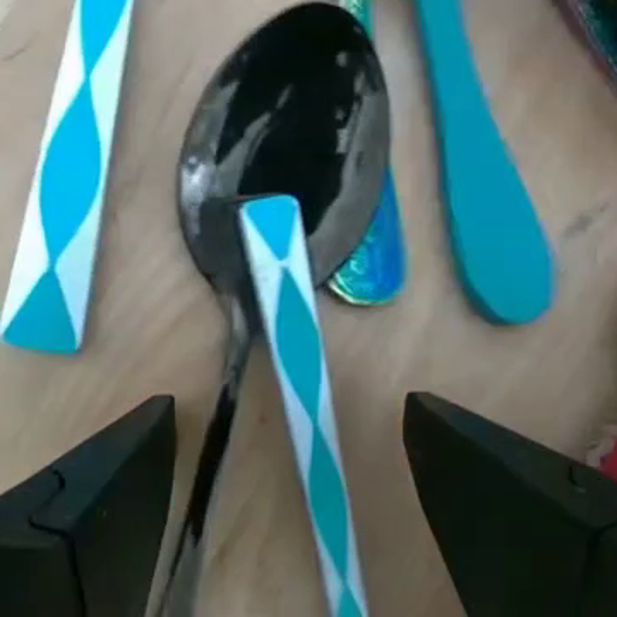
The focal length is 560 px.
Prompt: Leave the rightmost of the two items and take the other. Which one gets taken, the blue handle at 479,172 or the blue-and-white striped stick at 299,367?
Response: the blue-and-white striped stick

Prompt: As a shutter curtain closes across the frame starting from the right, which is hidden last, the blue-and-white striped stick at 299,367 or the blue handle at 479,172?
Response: the blue-and-white striped stick

